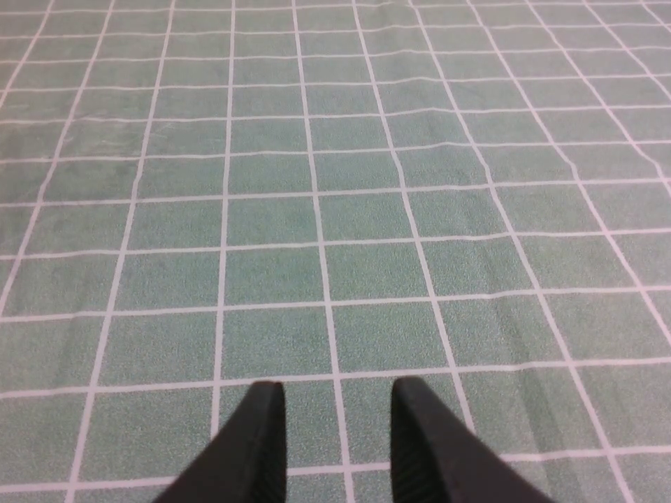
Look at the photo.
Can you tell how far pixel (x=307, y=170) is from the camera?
356 millimeters
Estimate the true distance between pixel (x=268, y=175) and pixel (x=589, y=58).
260 millimeters
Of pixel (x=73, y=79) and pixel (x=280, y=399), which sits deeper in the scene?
Pixel (x=73, y=79)
